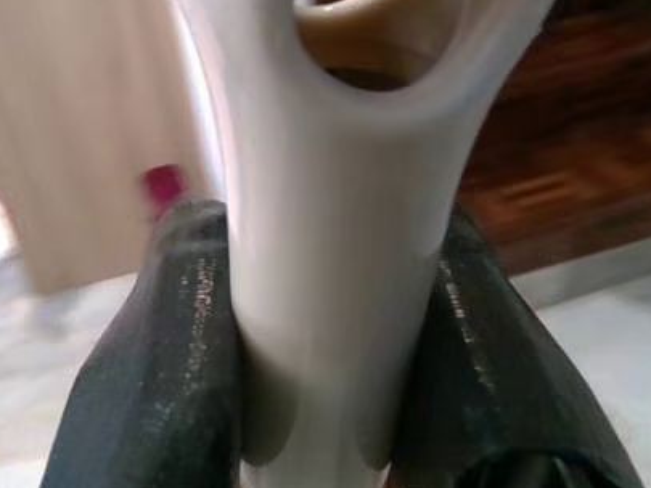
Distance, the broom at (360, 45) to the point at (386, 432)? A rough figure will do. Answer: about 4 cm
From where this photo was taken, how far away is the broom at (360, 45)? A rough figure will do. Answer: about 7 cm
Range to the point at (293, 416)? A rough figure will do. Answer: about 7 cm
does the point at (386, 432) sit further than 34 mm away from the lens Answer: yes
